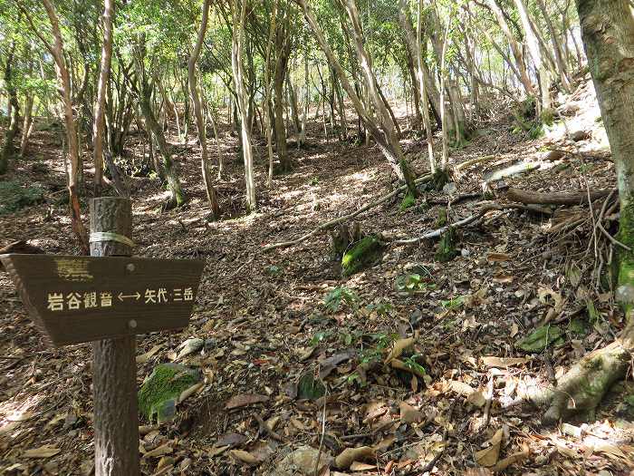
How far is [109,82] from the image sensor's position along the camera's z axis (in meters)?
15.3

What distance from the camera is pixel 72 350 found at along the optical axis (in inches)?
201

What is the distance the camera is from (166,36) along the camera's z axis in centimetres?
1038

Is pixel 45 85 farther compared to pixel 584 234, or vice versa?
pixel 45 85

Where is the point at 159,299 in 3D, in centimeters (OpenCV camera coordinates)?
(-89, 35, 210)

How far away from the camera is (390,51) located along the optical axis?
763 inches

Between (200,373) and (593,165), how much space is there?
6547 mm

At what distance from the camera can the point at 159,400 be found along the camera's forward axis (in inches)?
141

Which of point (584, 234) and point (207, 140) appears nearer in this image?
point (584, 234)

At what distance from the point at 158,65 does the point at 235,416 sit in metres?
15.5

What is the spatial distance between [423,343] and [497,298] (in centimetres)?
101

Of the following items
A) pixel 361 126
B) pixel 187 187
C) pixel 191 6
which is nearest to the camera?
pixel 191 6

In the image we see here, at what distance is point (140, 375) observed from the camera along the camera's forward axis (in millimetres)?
4203

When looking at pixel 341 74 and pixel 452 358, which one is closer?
pixel 452 358

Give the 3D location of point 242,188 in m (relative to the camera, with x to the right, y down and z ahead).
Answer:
(-2.74, -1.83, 13.59)

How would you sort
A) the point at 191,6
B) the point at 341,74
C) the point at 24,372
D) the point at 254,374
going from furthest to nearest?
1. the point at 191,6
2. the point at 341,74
3. the point at 24,372
4. the point at 254,374

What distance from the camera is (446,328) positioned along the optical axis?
3.80 metres

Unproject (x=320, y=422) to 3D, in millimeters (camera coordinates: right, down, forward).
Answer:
(26, 1510, 3045)

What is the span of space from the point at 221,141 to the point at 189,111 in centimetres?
286

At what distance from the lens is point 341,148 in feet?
67.5

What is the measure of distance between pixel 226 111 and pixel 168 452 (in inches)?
1309

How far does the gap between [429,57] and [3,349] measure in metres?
11.0

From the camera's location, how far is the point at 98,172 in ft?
25.7
